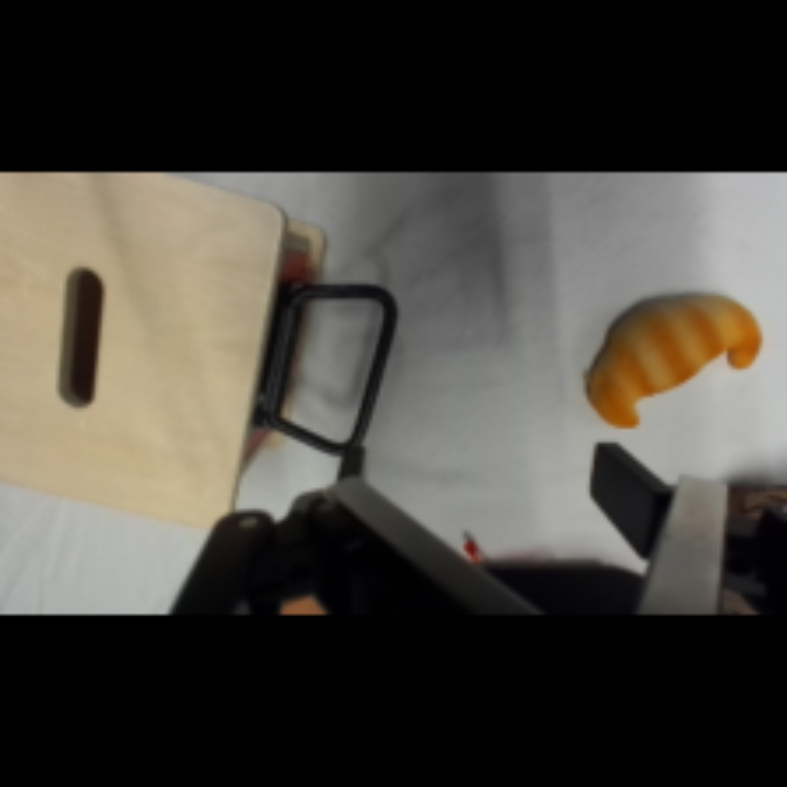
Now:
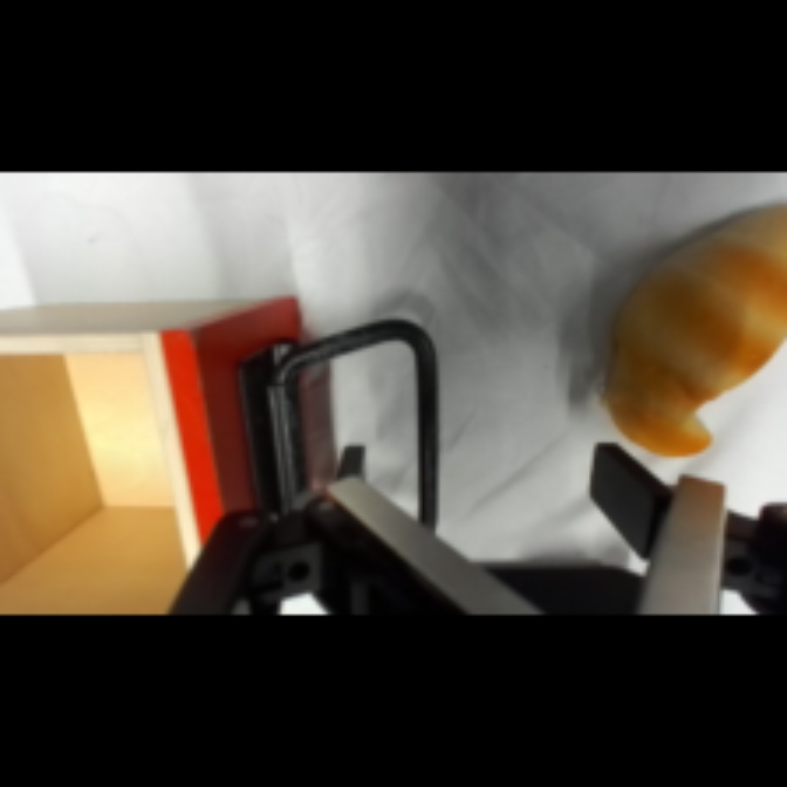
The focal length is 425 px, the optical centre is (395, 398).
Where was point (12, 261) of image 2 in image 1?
hidden
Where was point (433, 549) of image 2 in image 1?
on the gripper
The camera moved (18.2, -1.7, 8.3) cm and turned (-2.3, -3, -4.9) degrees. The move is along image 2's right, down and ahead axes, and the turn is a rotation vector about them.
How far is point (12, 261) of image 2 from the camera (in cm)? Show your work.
In image 1: hidden, so can't triangulate
Depth by eye ≈ 19.8 cm
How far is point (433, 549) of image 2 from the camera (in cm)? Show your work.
In image 1: it moves with the camera, so can't triangulate
Depth by eye ≈ 8.3 cm
